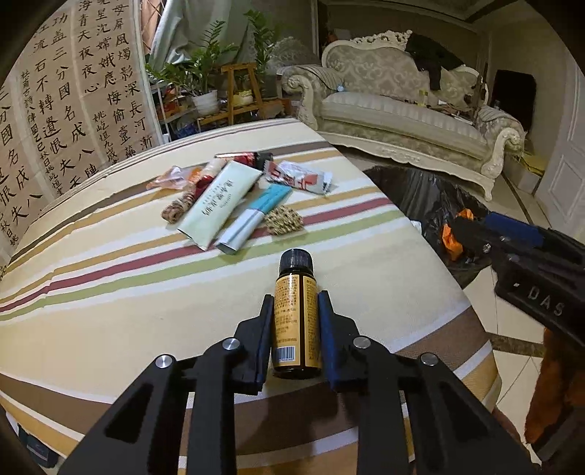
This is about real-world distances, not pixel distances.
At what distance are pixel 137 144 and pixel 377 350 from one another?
1180mm

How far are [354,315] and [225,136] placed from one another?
375 millimetres

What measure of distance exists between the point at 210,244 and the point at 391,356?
6.00 inches

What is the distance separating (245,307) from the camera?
0.134m

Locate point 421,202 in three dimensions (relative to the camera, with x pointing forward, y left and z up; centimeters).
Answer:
(39.4, -25.3, 8.7)

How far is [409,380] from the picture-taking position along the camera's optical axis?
61 mm

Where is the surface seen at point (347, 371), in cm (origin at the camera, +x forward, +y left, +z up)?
(6.7, -1.8, -4.3)

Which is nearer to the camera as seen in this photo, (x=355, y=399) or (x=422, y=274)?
(x=355, y=399)

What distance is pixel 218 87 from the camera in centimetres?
106.3

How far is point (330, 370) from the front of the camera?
0.069 m

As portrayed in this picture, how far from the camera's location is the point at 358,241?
0.165m

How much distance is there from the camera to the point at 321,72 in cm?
134.6

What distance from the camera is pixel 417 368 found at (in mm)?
63

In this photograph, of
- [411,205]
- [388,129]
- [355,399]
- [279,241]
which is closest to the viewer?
[355,399]

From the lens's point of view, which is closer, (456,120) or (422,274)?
(422,274)

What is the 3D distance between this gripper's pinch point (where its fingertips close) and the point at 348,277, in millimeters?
40

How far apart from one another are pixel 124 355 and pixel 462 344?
0.729 feet

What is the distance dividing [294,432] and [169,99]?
177.7cm

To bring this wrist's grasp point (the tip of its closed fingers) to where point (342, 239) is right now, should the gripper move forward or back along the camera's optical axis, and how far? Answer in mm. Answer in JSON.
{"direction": "forward", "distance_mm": 37}

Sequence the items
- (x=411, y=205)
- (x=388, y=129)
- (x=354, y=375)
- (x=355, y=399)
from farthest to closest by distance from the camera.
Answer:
(x=388, y=129)
(x=411, y=205)
(x=355, y=399)
(x=354, y=375)

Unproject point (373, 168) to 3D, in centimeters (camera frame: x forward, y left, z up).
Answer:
(39.6, -14.9, 14.9)

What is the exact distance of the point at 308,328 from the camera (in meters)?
0.098

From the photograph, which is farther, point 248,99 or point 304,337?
point 248,99

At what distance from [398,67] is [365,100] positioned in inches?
27.72

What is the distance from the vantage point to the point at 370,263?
0.150 metres

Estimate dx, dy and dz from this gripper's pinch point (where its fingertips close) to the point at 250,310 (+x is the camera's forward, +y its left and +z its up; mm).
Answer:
(2, 28, -5)

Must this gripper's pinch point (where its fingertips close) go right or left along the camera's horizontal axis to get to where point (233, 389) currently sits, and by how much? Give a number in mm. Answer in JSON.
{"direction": "left", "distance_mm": 21}
